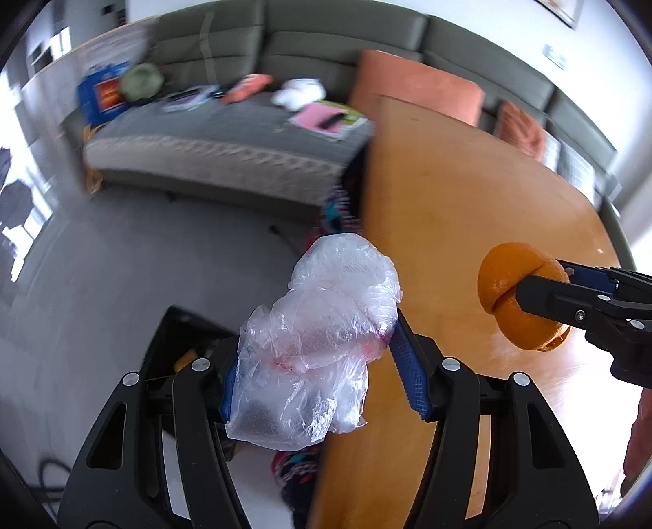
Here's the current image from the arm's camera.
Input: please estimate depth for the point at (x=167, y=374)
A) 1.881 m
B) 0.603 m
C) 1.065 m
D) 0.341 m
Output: B) 0.603 m
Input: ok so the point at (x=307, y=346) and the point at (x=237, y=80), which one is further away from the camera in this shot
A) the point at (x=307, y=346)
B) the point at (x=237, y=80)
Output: B) the point at (x=237, y=80)
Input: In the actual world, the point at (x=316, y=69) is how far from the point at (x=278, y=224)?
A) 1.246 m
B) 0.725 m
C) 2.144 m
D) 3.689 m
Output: B) 0.725 m
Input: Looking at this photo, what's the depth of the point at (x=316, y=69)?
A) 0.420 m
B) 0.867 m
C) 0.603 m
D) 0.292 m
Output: B) 0.867 m
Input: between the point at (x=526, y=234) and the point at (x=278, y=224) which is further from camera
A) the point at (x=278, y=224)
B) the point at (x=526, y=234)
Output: A) the point at (x=278, y=224)
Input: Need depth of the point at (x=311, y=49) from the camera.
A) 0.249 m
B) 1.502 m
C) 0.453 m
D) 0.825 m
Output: D) 0.825 m
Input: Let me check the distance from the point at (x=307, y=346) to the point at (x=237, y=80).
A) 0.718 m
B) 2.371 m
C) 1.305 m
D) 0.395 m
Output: C) 1.305 m
